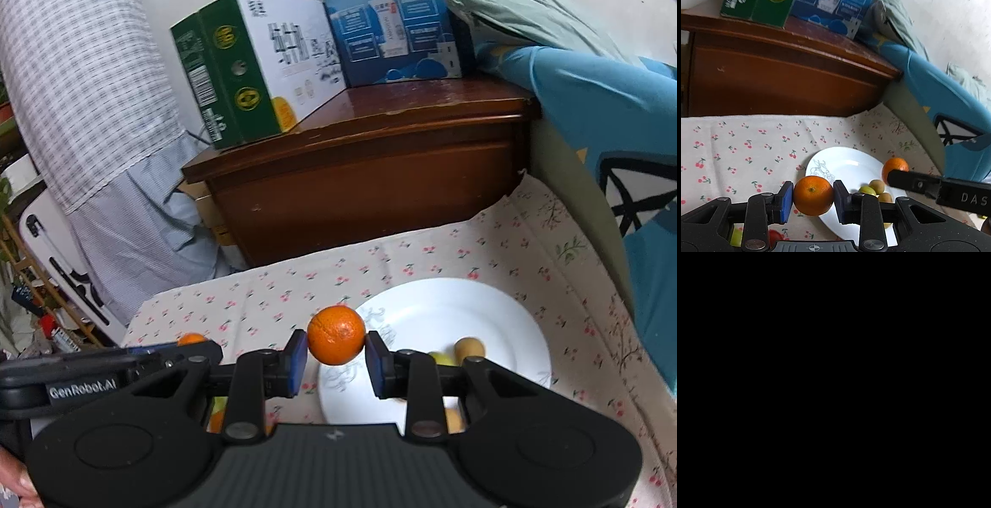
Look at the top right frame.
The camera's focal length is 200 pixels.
range the white plate at <842, 163> to the mandarin at <813, 195>: 235mm
range pixel <976, 186> to the brown wooden cabinet at <774, 72>: 363mm
range pixel <920, 167> to pixel <920, 229>: 367mm
range pixel <817, 35> to pixel <702, 23>: 226mm
range pixel <752, 227> to pixel <976, 202>: 139mm
far object the white plate at <842, 163> vs the mandarin at <813, 195>: the white plate
